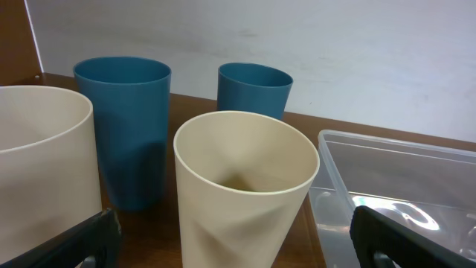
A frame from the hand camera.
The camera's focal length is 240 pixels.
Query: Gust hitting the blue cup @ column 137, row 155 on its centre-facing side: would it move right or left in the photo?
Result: Left
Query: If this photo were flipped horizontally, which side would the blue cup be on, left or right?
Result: Right
